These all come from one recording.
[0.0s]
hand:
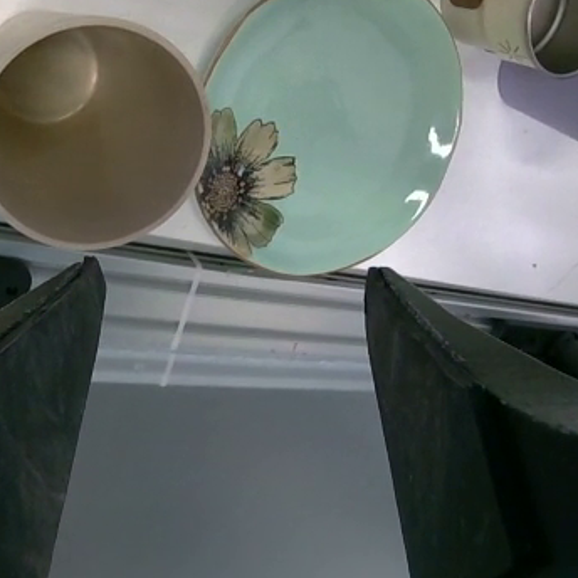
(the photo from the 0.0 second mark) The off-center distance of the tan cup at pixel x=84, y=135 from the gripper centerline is 8 cm left.
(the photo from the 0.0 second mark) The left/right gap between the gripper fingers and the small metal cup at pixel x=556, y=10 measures 20 cm right.
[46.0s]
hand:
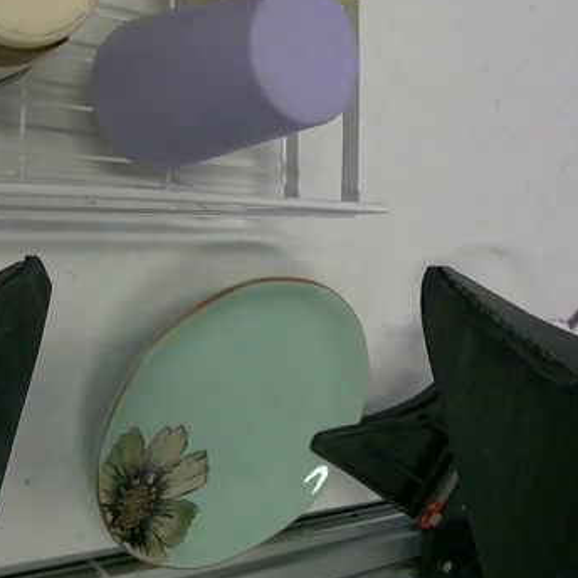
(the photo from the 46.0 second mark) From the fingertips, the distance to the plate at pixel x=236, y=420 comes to 32 cm.
